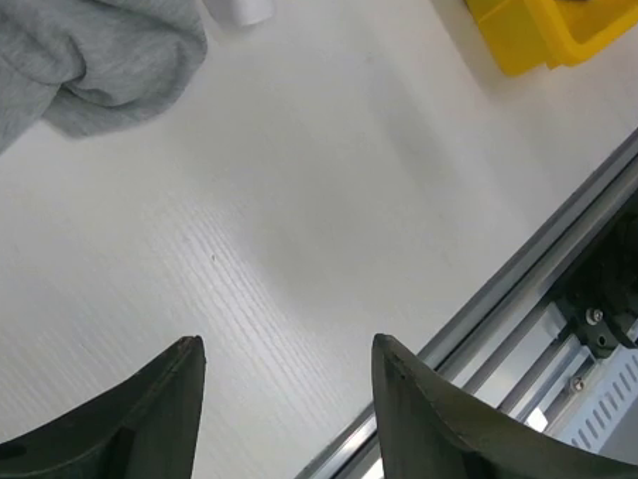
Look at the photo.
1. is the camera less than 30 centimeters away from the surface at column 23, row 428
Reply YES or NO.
YES
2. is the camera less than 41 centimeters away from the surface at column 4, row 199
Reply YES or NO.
YES
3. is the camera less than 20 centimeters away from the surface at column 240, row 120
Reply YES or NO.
NO
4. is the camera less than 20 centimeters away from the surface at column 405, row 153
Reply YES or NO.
NO
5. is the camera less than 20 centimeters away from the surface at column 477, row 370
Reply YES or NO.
NO
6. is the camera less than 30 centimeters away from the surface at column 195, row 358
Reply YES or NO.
YES
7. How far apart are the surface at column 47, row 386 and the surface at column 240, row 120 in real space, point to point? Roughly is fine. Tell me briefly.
About 18 centimeters apart.
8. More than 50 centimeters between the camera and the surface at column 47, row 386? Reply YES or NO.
NO
